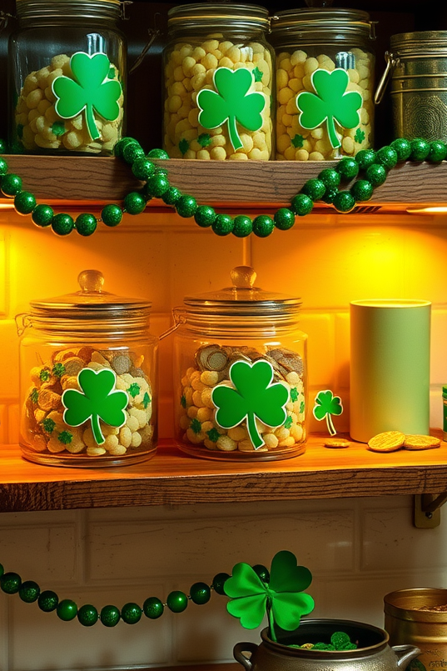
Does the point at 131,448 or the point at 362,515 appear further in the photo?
the point at 362,515

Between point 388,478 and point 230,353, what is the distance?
25cm

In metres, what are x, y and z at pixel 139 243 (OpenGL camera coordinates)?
(-0.12, 0.13, -1.72)

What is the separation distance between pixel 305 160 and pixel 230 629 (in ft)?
2.37

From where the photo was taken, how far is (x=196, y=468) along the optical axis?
1.49 m

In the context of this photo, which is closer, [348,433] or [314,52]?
[314,52]

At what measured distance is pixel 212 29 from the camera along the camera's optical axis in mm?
1452

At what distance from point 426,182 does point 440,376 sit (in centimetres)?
44

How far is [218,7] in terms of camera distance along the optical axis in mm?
1453

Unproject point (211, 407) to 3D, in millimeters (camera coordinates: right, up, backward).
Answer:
(-16, -91, -1532)

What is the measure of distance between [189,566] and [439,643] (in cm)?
39

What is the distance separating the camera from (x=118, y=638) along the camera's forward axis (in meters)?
1.75

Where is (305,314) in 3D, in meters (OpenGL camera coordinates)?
(0.12, 0.03, -1.78)

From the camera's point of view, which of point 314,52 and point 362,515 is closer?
point 314,52

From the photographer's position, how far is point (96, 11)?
1423 millimetres

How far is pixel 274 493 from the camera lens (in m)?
1.48

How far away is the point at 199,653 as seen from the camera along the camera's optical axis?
5.84ft

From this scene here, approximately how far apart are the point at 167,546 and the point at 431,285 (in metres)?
0.55

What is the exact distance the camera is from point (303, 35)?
1.51 meters

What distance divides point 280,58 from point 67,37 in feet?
0.91

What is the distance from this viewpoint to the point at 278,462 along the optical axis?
154 cm
